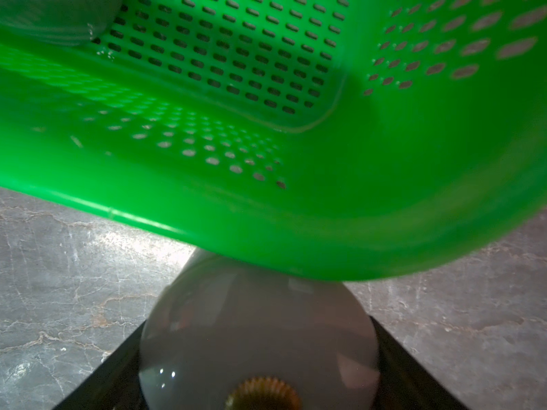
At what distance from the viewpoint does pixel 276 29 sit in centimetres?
13.3

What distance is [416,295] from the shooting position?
0.600 feet

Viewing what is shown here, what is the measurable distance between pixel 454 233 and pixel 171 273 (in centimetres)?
15.9

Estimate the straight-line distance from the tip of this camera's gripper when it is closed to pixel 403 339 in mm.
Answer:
153

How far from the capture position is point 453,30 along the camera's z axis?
0.303 feet

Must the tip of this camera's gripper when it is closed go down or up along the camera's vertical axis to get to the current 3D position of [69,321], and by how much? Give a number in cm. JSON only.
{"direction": "down", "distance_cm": 3.2}

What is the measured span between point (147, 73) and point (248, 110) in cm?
6.3

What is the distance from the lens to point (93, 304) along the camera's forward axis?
0.525 feet

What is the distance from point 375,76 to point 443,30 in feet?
0.10

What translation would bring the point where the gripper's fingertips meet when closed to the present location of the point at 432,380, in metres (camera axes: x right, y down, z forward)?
(0.050, -0.005, -0.029)

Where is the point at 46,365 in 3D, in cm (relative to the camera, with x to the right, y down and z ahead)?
(-17.7, 11.7, 16.7)

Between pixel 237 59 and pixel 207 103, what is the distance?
0.096 ft

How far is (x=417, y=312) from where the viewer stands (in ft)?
0.61

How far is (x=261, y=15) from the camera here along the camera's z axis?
0.13m

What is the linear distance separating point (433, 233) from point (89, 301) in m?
0.21

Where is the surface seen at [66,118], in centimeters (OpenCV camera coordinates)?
(-5.5, -2.2, 5.7)

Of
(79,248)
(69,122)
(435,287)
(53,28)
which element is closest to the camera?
(69,122)

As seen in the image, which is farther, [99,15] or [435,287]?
[435,287]

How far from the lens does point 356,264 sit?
0.211 feet

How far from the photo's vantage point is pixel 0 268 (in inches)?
5.81

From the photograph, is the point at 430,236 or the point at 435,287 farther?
the point at 435,287

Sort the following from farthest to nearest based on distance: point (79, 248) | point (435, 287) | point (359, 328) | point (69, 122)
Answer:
1. point (435, 287)
2. point (79, 248)
3. point (359, 328)
4. point (69, 122)

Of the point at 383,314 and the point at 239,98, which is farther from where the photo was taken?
the point at 383,314

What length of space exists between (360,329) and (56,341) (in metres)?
0.22

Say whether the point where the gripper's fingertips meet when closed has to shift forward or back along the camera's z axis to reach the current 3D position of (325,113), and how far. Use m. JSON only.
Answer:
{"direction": "forward", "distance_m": 0.048}

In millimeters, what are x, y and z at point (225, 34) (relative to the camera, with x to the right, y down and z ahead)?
(-28, -92, 130)

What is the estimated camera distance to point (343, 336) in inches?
2.98
